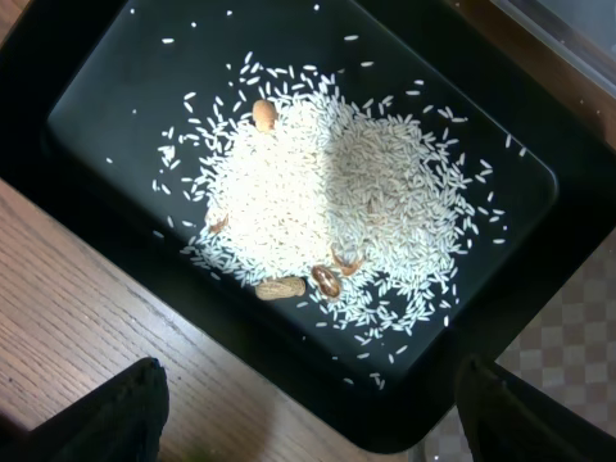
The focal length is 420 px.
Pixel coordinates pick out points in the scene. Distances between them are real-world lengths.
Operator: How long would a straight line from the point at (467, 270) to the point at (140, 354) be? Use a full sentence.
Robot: From the point at (467, 270) to the point at (140, 354) it is 19.7 cm.
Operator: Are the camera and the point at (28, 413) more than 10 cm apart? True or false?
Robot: true
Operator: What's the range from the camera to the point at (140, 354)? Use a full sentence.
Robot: The distance from the camera to the point at (140, 354) is 24.7 cm.
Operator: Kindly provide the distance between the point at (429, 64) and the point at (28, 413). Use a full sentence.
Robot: The point at (28, 413) lies at a distance from the point at (429, 64) of about 31.1 cm.
